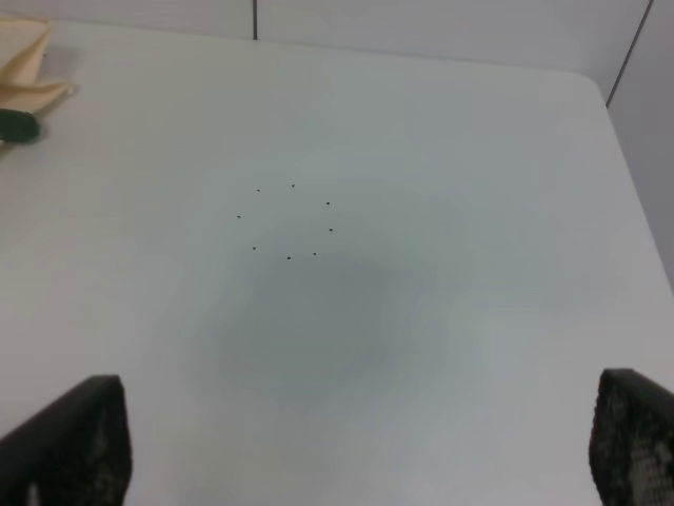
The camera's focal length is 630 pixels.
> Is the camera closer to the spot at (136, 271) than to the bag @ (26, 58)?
Yes
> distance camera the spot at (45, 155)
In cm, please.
It's roughly 55.5 cm from the lens.
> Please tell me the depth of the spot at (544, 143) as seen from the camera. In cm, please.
58.0 cm.
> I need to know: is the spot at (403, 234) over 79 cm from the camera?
No
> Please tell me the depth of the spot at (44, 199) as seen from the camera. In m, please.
0.516 m, roughly.
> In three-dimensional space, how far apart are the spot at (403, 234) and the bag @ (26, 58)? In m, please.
~0.406 m
